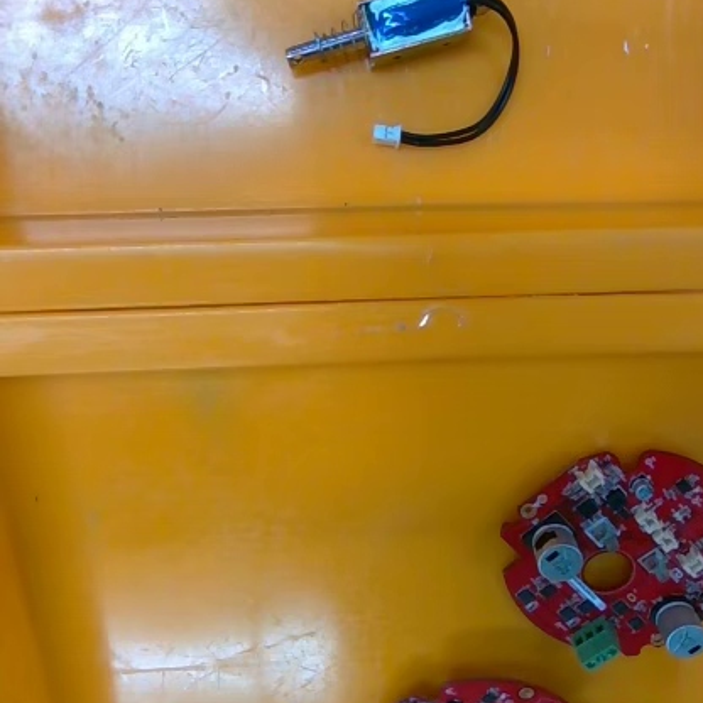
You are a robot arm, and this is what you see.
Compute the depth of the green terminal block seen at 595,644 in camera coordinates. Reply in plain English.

Looking through the camera, the green terminal block seen at 595,644 is about 26.2 cm away.

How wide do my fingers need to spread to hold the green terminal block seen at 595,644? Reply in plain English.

The width across the green terminal block seen at 595,644 works out to 1.8 cm.

